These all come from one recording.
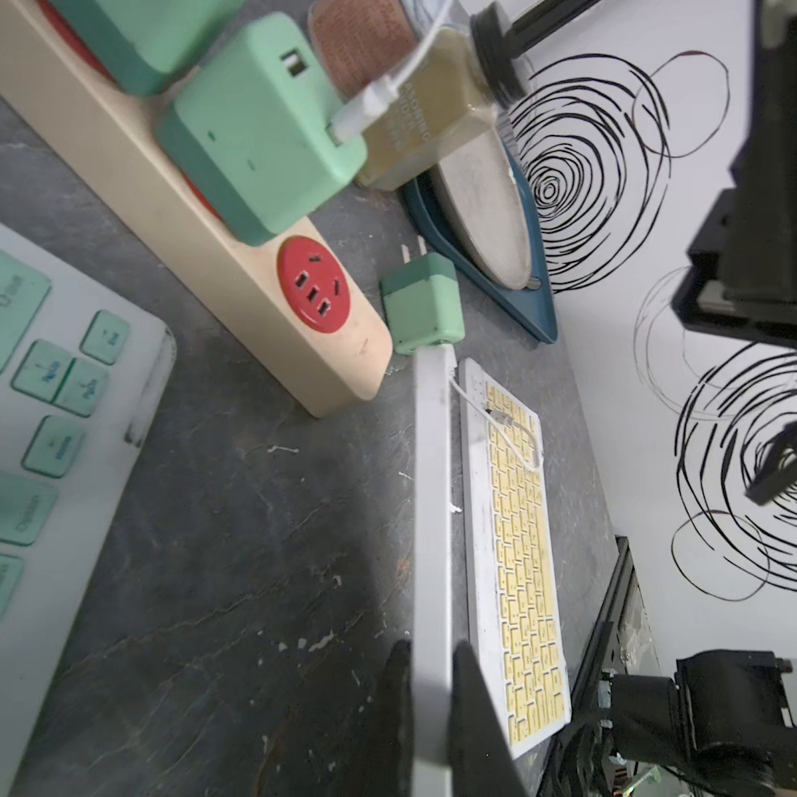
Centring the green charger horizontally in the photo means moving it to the right.
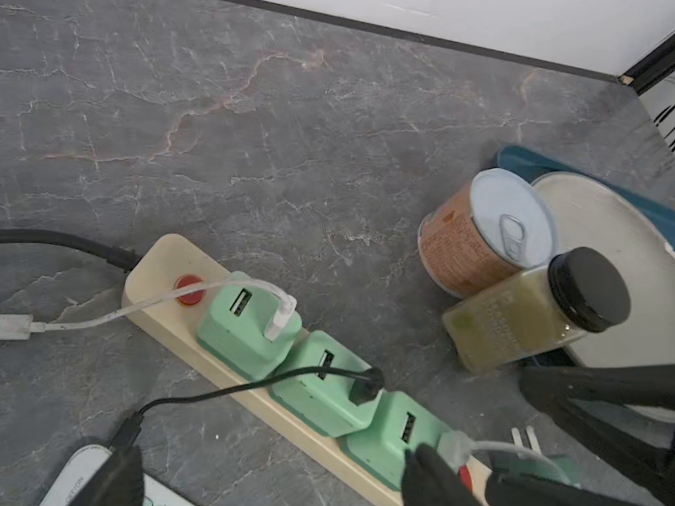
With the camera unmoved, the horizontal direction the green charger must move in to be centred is right.
